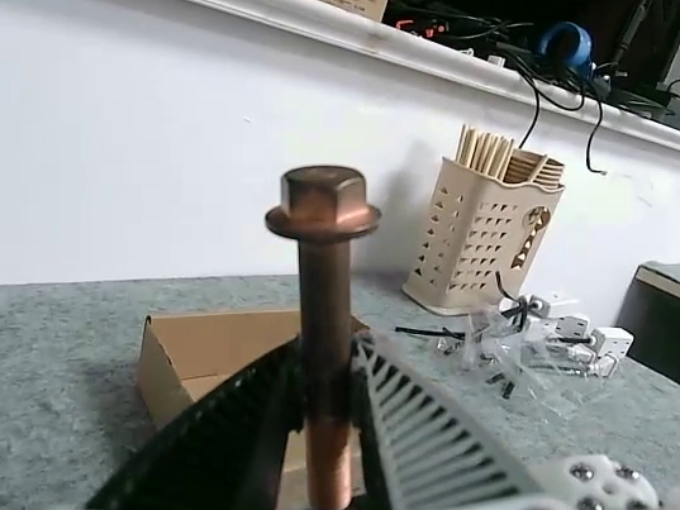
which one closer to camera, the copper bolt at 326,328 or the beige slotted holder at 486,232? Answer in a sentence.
The copper bolt is nearer.
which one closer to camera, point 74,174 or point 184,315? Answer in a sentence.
Point 184,315 is nearer.
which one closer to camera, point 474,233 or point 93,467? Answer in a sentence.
Point 93,467 is nearer.
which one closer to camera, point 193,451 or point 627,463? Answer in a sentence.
Point 193,451 is nearer.
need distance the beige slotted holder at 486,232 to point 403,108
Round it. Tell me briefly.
Close to 0.16 m.
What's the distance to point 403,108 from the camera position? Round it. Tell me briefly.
Depth: 0.63 m.
